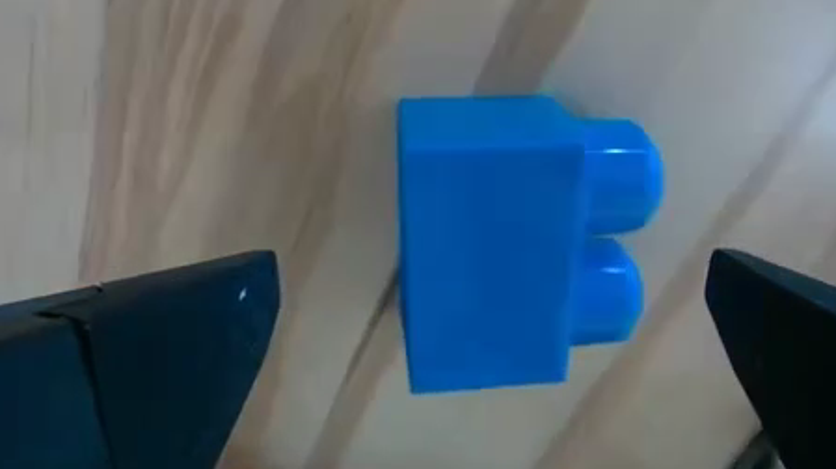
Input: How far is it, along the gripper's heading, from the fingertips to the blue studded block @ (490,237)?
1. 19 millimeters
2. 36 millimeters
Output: 1.
